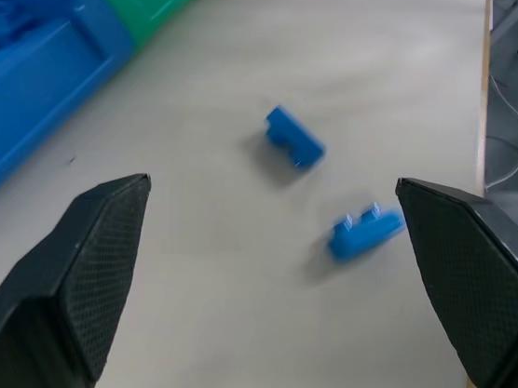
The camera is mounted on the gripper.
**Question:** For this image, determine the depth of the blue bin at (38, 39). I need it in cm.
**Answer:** ~13.9cm

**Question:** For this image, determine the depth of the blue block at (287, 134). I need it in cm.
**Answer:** ~17.8cm

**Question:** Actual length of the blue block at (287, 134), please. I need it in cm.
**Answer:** ~3.2cm

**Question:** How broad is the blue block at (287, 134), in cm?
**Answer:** ~1.5cm

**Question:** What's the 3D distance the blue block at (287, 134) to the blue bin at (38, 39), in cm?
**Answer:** ~11.1cm

